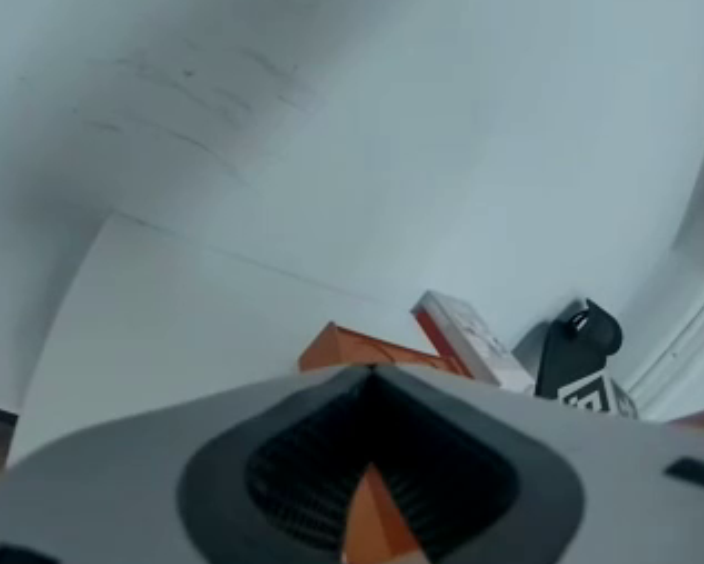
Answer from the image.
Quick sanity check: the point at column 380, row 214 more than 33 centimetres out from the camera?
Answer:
Yep.
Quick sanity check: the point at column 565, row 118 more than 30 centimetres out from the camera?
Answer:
Yep.
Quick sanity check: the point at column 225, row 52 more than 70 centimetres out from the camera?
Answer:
Nope.
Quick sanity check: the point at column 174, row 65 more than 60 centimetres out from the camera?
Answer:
Nope.
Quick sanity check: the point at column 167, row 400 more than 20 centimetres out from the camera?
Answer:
Yep.
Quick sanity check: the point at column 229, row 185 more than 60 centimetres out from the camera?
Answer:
Nope.
